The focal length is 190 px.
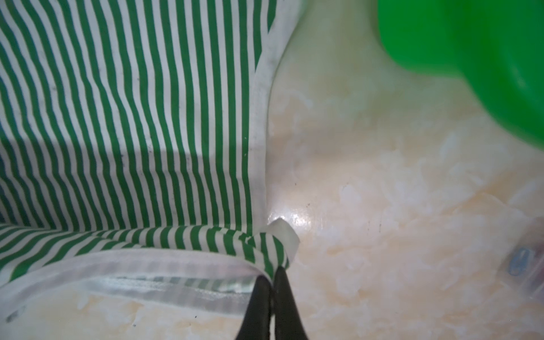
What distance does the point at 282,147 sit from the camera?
143 mm

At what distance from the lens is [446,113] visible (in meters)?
0.140

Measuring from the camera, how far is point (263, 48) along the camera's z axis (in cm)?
12.3

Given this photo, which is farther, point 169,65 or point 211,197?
point 211,197

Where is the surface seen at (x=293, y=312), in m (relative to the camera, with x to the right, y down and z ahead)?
(0.008, 0.046, 0.065)

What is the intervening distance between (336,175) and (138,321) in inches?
9.03

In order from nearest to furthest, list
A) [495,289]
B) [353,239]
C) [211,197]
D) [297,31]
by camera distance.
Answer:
[297,31] < [211,197] < [353,239] < [495,289]

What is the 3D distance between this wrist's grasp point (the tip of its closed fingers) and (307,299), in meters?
0.120

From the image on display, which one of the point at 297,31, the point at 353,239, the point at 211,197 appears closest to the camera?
the point at 297,31

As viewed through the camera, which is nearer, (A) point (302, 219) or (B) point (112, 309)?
(A) point (302, 219)

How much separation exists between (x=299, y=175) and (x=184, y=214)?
3.72 inches

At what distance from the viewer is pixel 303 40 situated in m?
0.124

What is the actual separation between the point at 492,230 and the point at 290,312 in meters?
0.219

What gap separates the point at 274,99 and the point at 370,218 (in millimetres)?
122

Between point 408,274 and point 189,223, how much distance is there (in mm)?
205

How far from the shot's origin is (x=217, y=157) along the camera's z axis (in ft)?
0.461

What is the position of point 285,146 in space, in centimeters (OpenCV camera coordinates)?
(1.1, -1.6, 14.3)

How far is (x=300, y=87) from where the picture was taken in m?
0.132

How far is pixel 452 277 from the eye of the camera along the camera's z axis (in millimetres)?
184

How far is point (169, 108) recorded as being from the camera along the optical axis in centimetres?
12.9

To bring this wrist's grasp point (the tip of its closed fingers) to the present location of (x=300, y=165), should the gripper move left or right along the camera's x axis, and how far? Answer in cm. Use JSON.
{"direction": "right", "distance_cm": 2.4}

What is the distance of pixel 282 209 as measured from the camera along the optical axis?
157 mm

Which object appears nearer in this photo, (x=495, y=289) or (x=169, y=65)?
(x=169, y=65)

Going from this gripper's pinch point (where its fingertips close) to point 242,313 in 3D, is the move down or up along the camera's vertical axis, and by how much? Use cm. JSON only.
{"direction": "down", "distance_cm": 5.7}

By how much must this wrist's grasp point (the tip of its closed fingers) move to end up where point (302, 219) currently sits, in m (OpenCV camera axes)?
(0.028, -0.011, 0.066)

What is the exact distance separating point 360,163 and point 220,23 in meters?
0.133

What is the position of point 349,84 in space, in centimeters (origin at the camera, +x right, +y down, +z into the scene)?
(5.5, -5.5, 13.2)
